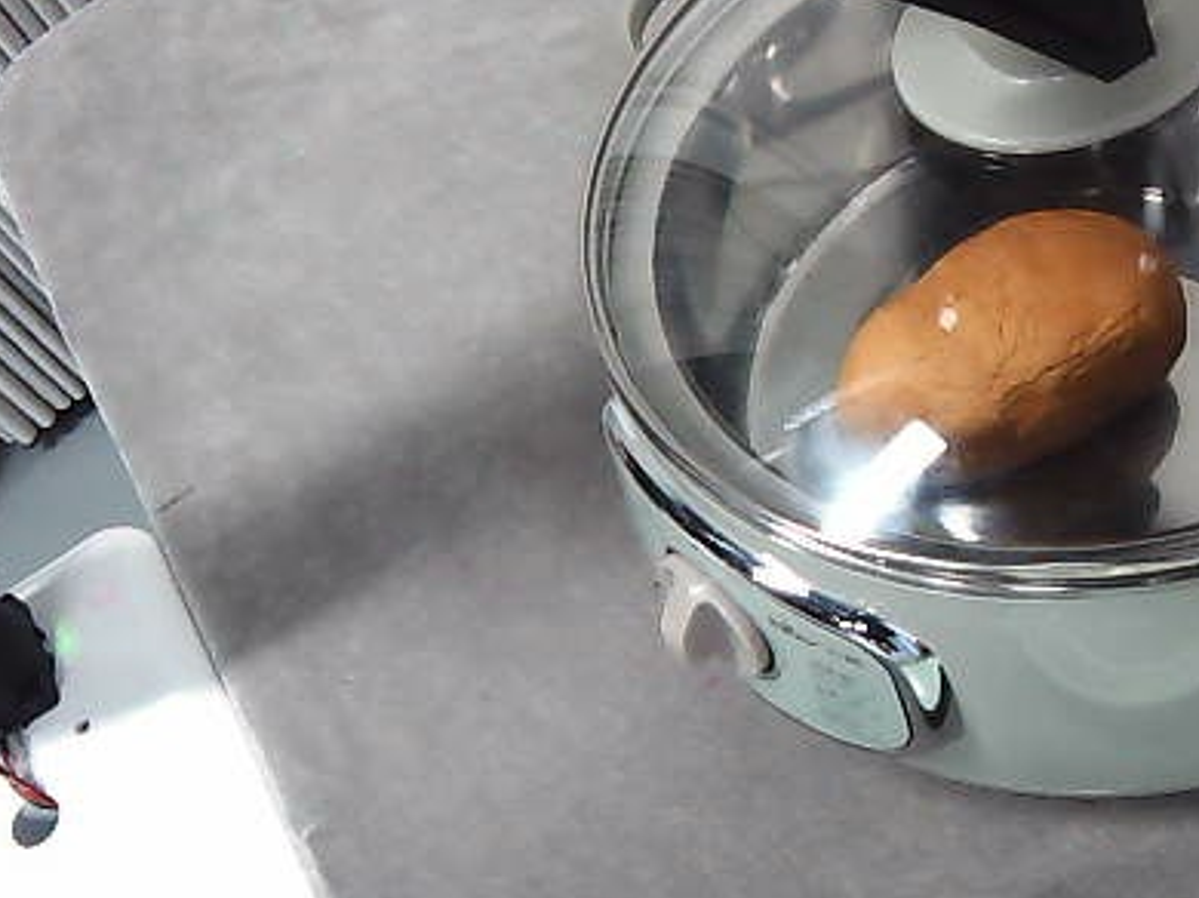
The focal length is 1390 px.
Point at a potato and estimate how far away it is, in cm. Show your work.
Pixel: (1016, 336)
Endpoints: (872, 438), (1161, 250)
Apparent size = √((1161 − 872)² + (438 − 250)²) = 345 px
Real size ≈ 8.4 cm
Distance from the camera = focal length × real size / apparent size = 1390 × 8.4 / 345 = 33.8 cm
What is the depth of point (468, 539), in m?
0.498
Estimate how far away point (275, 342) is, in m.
0.569
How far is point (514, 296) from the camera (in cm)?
54.1
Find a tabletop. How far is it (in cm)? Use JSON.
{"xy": [391, 533], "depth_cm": 50.9}
